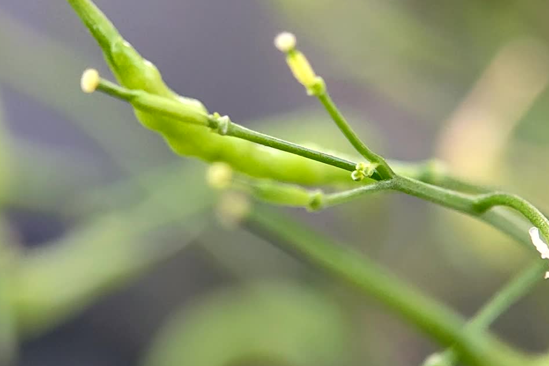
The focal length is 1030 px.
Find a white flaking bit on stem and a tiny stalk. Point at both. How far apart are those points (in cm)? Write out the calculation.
White flaking bit on stem: pixel (544, 252), depth ≈ 6.7 cm
Tiny stalk: pixel (327, 100), depth ≈ 6.9 cm
Offset in the image plane ≈ 1.7 cm
Depth offset = 6.9 − 6.7 = 0.2 cm
Total distance = √(offset in the image plane² + depth offset²) = √(1.7² + 0.2²) = 1.7 cm
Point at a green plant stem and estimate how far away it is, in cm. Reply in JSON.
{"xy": [214, 124], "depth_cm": 6.9}
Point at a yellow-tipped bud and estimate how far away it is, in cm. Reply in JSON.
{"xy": [299, 63], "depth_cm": 7.1}
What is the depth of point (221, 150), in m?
0.076
